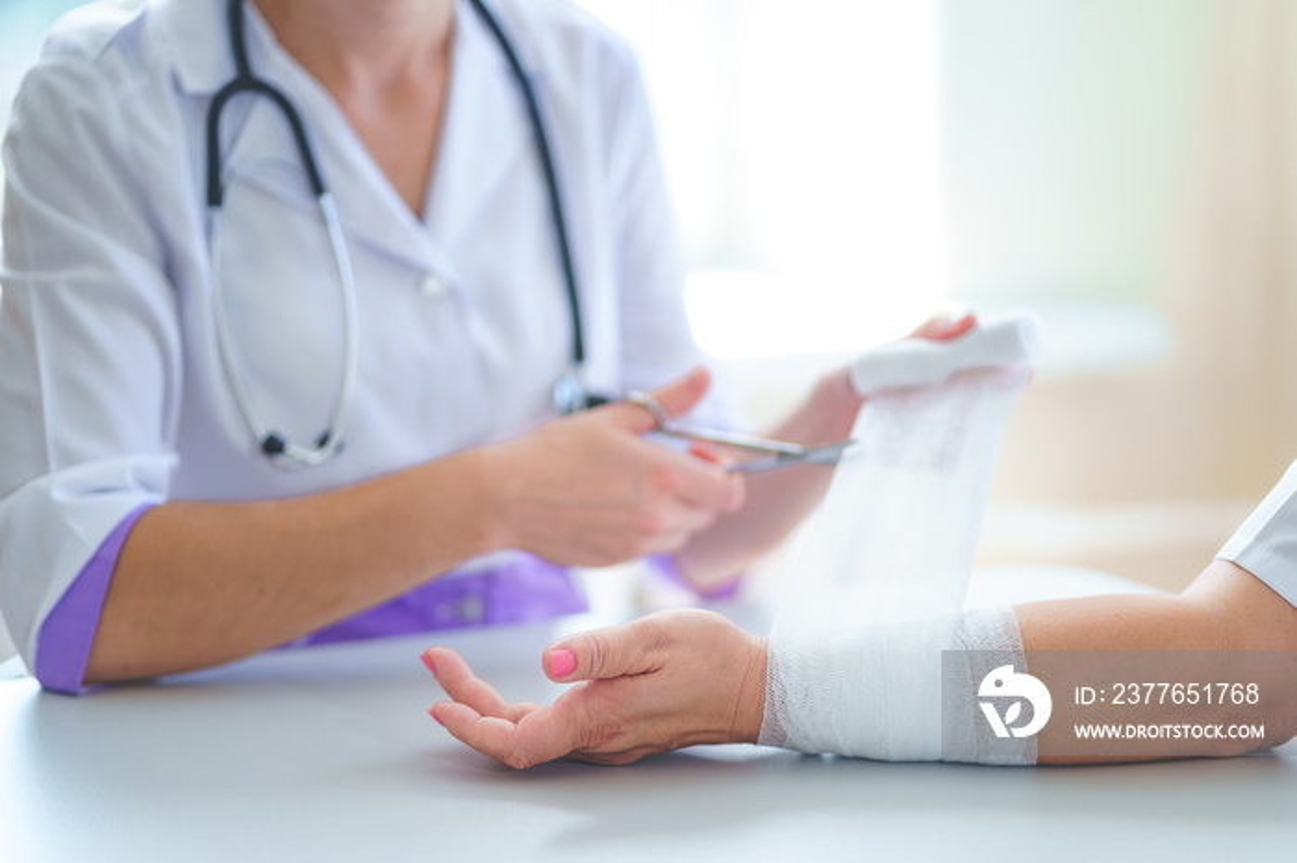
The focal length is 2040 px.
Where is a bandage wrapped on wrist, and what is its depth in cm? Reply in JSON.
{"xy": [905, 563], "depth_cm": 104.4}
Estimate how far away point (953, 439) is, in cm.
113.8
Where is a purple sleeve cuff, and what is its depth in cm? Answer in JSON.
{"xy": [78, 615], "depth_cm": 112.8}
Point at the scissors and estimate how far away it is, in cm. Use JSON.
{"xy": [743, 441], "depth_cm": 125.3}
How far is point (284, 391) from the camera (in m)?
1.289
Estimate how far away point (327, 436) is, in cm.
128.7
